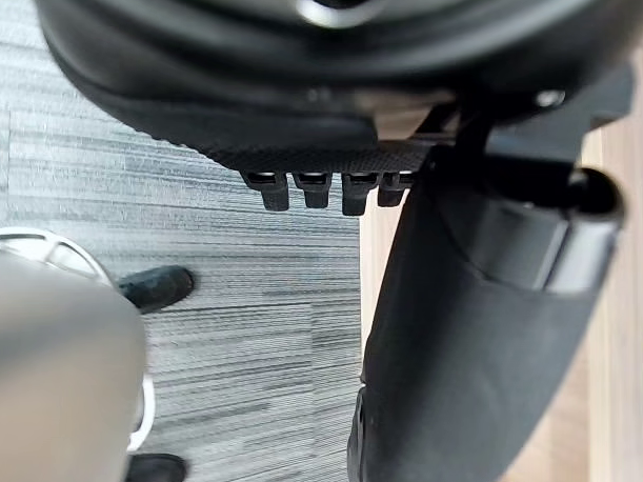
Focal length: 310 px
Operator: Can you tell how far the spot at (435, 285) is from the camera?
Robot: 50 millimeters.
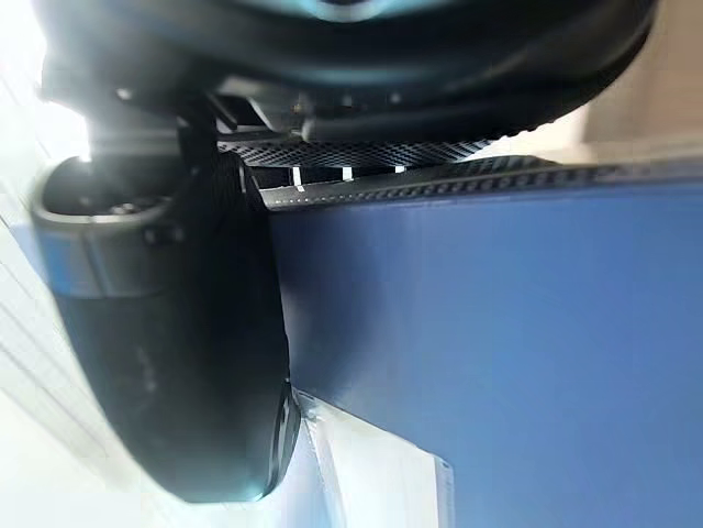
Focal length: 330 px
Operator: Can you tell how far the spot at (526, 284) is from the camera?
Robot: 54 millimeters.
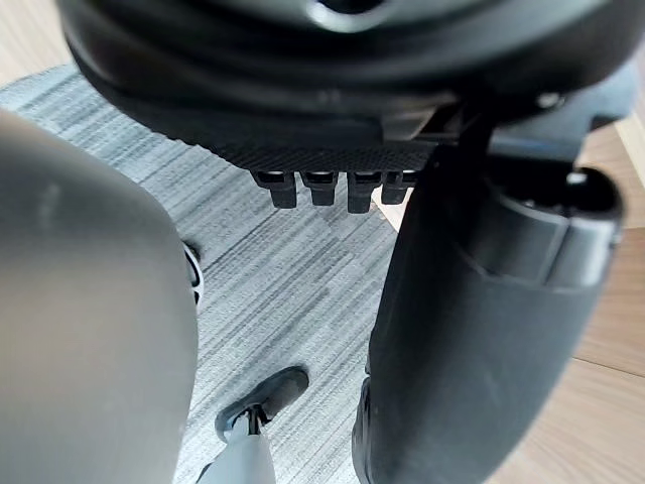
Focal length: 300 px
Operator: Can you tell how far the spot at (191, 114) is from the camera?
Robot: 52 millimeters.
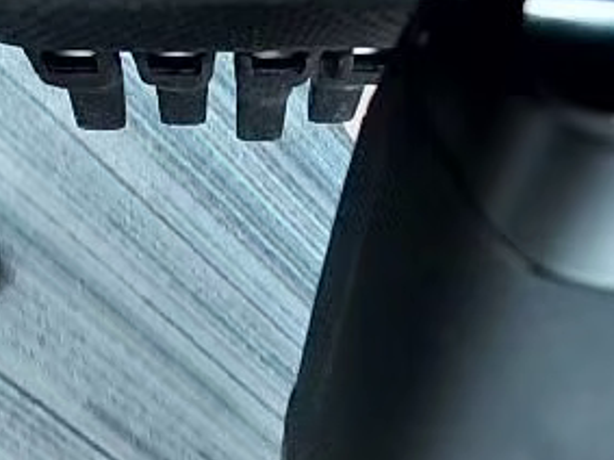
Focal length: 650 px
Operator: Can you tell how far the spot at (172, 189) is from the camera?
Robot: 547 millimeters.
